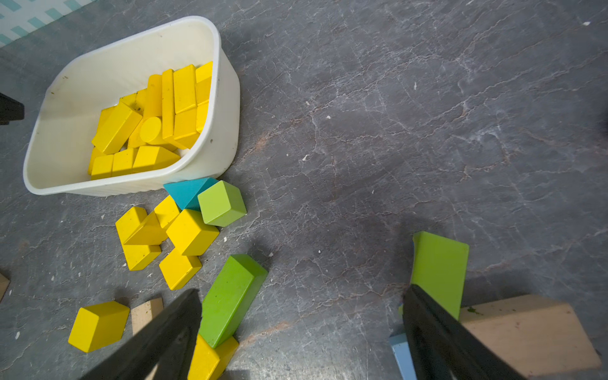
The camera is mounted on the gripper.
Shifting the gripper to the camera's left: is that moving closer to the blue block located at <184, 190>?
Yes

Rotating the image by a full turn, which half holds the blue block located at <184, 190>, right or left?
Left

